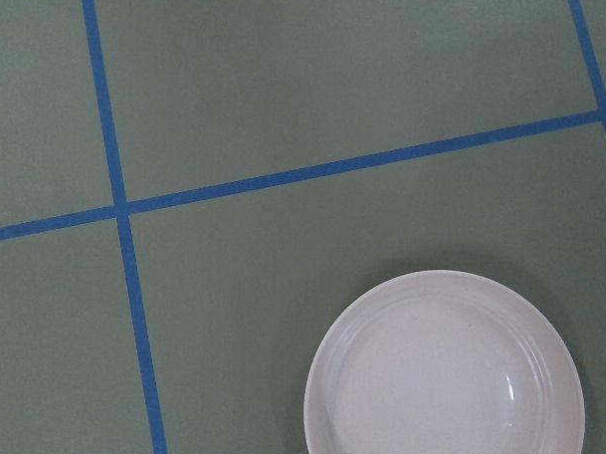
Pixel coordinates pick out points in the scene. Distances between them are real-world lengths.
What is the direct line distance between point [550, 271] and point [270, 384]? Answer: They're about 239 millimetres apart.
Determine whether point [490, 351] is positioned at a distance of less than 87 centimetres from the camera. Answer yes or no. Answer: Yes
